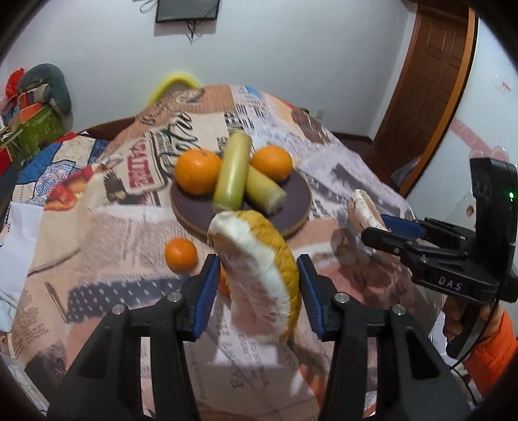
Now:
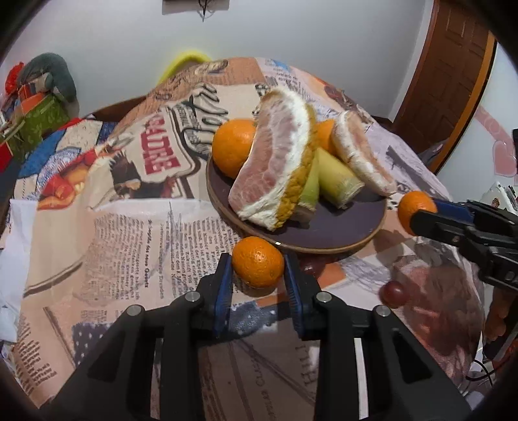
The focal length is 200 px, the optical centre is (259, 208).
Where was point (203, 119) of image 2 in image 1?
[176, 145]
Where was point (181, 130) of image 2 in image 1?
[158, 154]
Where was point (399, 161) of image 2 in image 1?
[346, 176]
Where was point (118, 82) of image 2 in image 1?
[111, 99]
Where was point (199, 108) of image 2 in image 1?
[174, 135]
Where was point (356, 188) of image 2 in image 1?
[275, 198]
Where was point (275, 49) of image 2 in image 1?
[257, 71]
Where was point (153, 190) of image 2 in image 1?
[134, 200]
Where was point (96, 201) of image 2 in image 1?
[93, 205]
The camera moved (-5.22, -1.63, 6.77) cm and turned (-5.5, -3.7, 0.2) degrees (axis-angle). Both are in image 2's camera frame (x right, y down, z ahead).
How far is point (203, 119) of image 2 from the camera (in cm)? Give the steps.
In image 1: (176, 145)
Lens distortion: too large to triangulate
Estimated depth: about 29.0 cm
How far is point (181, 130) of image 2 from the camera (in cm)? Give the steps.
In image 1: (158, 154)
Lens distortion: too large to triangulate
Estimated depth: about 25.0 cm
